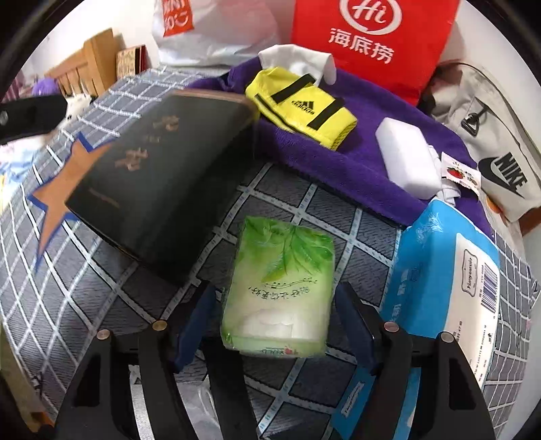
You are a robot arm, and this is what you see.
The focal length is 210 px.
What gripper opening do I need for the green tissue pack at pixel <280, 288>?
A: 24.9 centimetres
B: 11.8 centimetres
C: 5.6 centimetres
D: 52.3 centimetres
Answer: C
Which is more close to camera, the blue tissue pack at pixel <446, 267> or the yellow sock?
A: the blue tissue pack
B: the yellow sock
Answer: A
Depth estimate for the purple towel, please.
A: 43.4 centimetres
B: 80.2 centimetres
C: 23.5 centimetres
D: 12.8 centimetres
Answer: C
Along the viewing direction, how far away is the green tissue pack at pixel <280, 288>?
A: 20.6 centimetres
B: 39.6 centimetres
C: 10.7 centimetres
Answer: C
